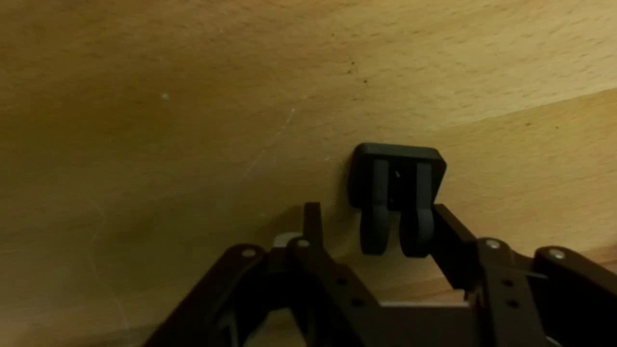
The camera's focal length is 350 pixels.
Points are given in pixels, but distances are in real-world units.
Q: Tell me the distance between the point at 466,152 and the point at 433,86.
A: 3.8 centimeters
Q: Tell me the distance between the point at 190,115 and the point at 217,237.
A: 7.0 centimeters
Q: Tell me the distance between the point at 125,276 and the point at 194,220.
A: 6.2 centimeters
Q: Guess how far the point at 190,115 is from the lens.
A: 15.0 centimeters
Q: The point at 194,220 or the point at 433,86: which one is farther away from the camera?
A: the point at 194,220
